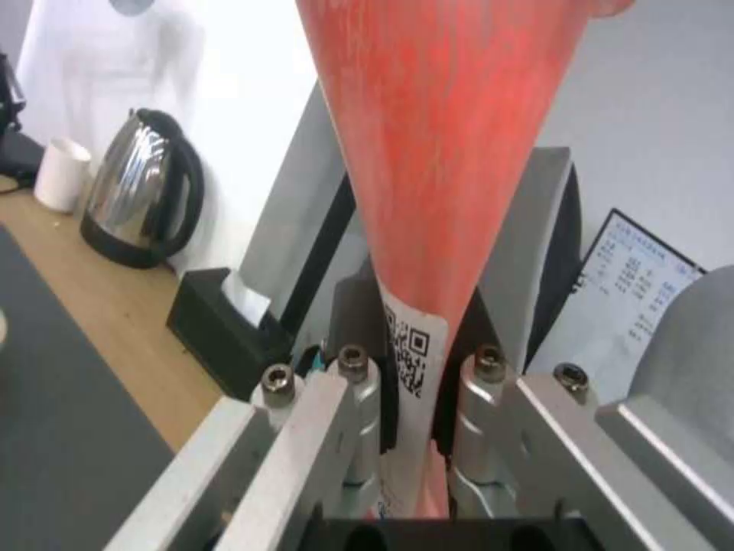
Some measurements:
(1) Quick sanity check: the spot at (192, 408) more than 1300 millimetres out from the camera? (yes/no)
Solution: No.
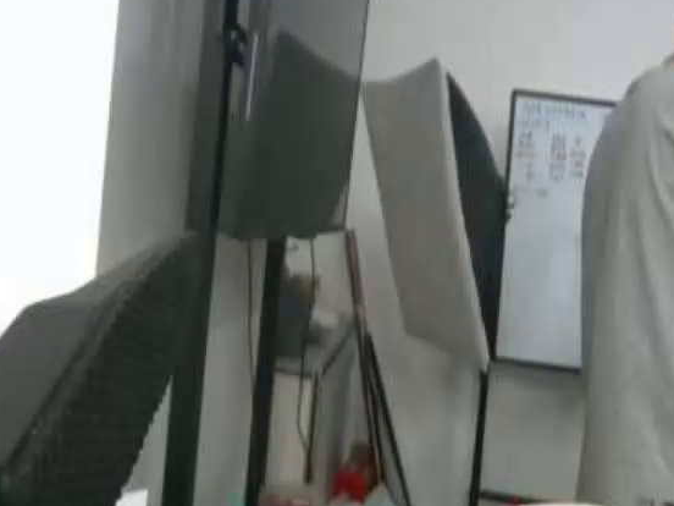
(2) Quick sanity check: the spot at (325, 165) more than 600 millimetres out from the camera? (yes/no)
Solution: Yes.
